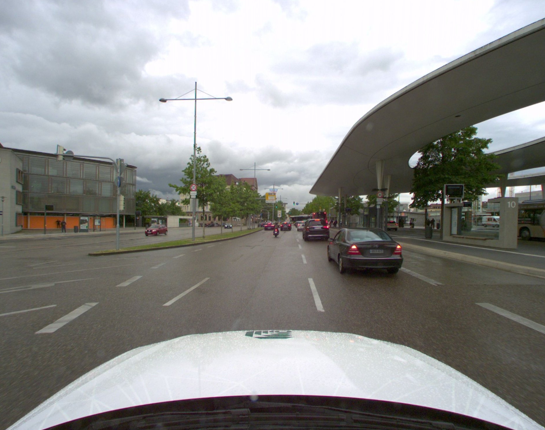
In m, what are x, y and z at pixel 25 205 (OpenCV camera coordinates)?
(-43.34, -1.60, 48.30)

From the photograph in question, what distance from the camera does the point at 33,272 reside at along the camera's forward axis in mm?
9065

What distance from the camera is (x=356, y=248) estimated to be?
7.72 metres

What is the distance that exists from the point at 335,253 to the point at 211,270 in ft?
14.0

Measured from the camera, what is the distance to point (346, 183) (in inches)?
1747

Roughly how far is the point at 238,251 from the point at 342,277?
28.6 ft

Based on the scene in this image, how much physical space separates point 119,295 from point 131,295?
0.88ft

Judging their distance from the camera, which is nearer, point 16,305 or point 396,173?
point 16,305

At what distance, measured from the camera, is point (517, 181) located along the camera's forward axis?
135 ft

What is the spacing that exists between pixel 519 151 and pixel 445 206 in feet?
40.6

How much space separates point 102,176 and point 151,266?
5564cm

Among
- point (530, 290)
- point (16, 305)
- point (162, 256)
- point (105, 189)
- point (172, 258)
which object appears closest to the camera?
point (16, 305)

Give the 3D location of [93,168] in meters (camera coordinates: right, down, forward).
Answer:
(-35.58, -9.00, 55.12)

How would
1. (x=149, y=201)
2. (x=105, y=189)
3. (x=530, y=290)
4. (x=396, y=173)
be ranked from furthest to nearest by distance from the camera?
1. (x=149, y=201)
2. (x=105, y=189)
3. (x=396, y=173)
4. (x=530, y=290)

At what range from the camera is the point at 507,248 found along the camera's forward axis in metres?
14.1

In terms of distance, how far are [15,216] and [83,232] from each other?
395 inches

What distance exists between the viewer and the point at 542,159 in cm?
2633

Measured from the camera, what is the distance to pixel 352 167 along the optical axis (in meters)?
31.5

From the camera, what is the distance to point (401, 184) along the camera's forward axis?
144 feet

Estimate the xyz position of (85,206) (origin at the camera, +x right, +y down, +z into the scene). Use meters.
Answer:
(-36.66, -1.61, 54.19)

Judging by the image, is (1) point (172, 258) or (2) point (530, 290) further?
(1) point (172, 258)

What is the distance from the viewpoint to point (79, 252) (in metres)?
15.8

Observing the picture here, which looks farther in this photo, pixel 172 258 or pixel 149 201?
pixel 149 201
